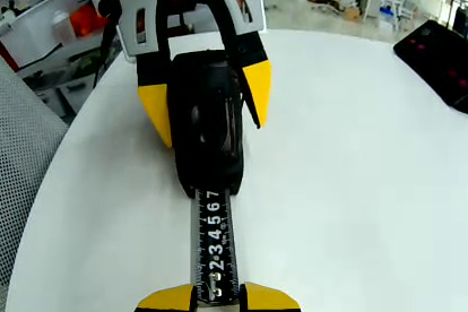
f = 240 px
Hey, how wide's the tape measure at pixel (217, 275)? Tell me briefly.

Just about 0.022 m.

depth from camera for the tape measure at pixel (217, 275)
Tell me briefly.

Approximately 0.122 m.

